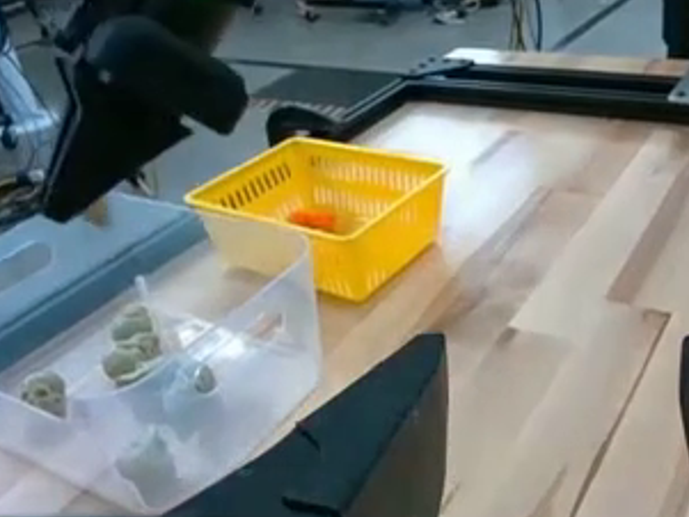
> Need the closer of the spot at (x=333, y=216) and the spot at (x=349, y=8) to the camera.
The spot at (x=333, y=216)
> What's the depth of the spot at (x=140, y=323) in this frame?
About 485 millimetres
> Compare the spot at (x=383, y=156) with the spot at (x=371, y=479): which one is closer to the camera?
The spot at (x=371, y=479)
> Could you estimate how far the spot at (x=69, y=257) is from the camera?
About 509 millimetres
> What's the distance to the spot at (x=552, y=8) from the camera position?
About 3817 millimetres
